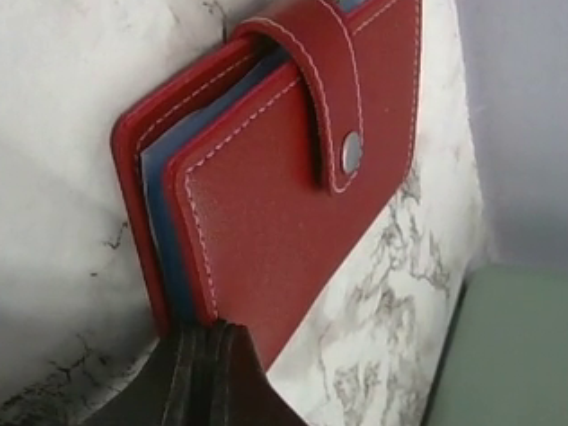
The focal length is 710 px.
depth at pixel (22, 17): 100 millimeters
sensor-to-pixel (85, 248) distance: 122 millimeters
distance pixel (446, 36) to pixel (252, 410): 252 millimeters
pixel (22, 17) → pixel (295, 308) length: 99 millimeters
